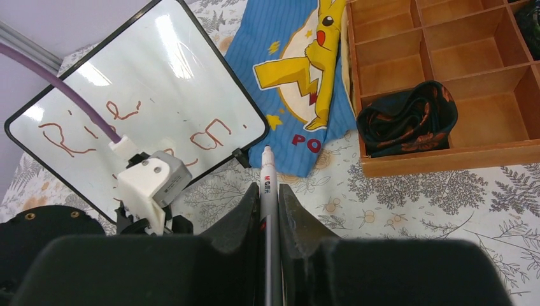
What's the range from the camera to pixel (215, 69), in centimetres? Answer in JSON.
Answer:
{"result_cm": 34.3}
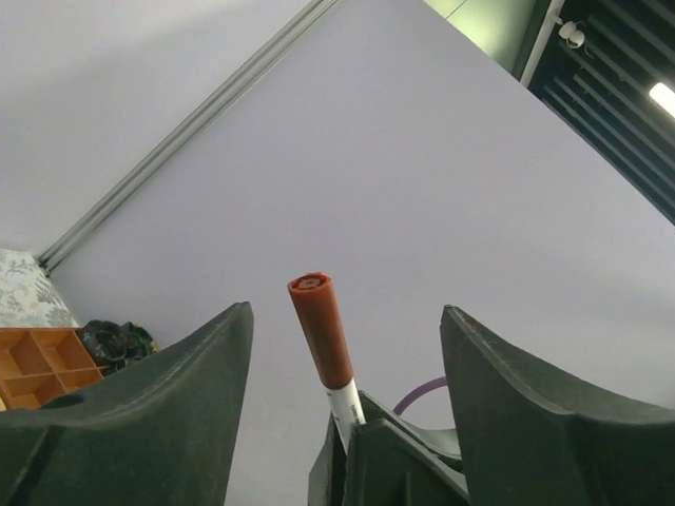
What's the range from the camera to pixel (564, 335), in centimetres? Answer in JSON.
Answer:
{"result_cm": 77.1}
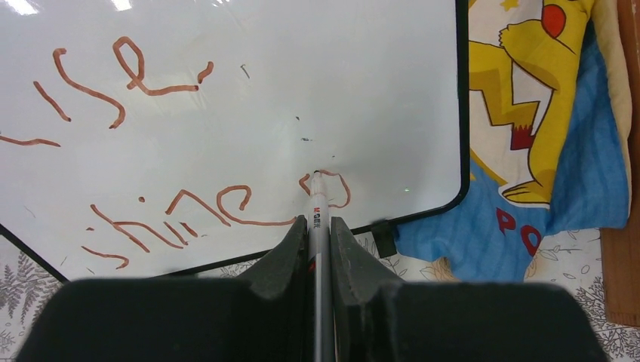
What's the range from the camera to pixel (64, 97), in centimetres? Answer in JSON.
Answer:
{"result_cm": 16.0}
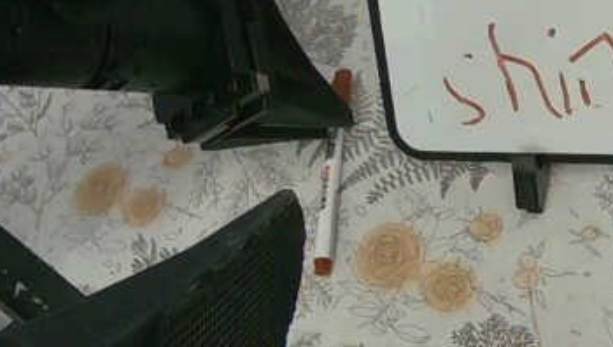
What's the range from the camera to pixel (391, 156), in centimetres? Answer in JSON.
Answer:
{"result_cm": 46.4}
